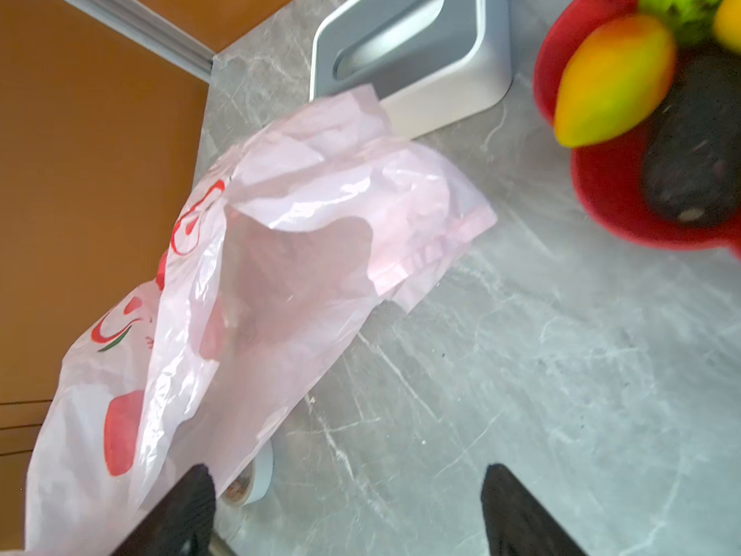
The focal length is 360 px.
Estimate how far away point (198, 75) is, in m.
0.741
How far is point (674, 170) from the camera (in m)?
0.172
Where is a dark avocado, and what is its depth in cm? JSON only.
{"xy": [722, 111], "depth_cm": 16.5}
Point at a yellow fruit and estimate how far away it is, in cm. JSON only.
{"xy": [614, 84], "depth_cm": 17.6}
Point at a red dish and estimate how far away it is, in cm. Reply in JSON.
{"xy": [607, 165], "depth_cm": 20.9}
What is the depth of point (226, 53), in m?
0.662
